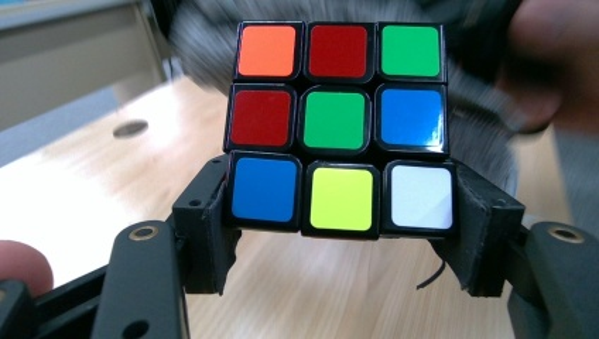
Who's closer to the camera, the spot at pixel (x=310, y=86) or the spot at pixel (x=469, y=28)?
spot at pixel (x=310, y=86)

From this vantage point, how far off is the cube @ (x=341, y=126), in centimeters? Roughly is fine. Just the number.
9

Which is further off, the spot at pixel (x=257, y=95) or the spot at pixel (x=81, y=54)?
spot at pixel (x=81, y=54)

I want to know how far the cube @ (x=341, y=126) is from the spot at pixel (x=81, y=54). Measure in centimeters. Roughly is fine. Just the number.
175

